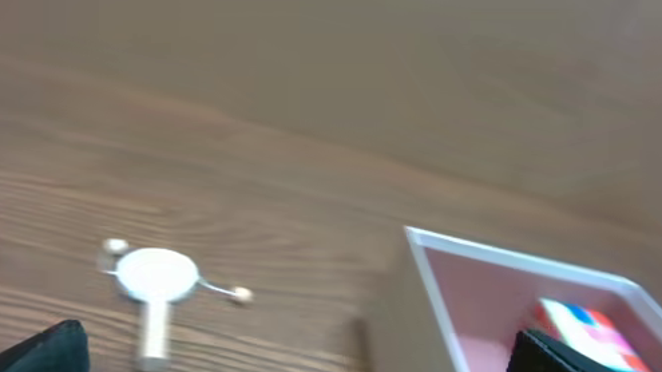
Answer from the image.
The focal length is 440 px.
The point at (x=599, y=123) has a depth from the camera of 61.1 centimeters.
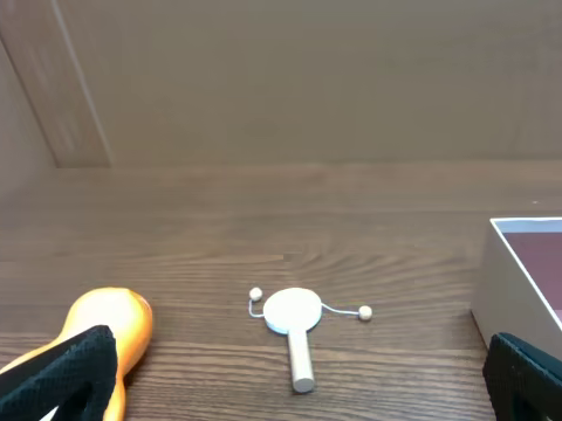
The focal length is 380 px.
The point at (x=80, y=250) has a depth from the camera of 45.6 centimeters.
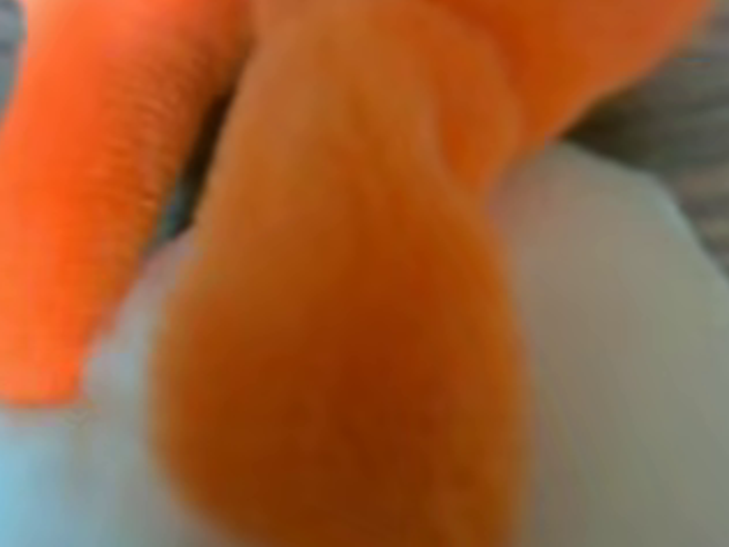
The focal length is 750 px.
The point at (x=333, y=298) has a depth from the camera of 6.4 centimeters.
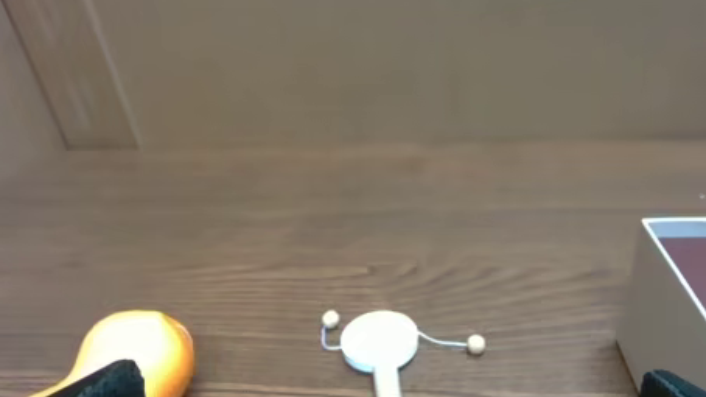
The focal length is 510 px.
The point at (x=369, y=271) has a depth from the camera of 40.1 centimeters.
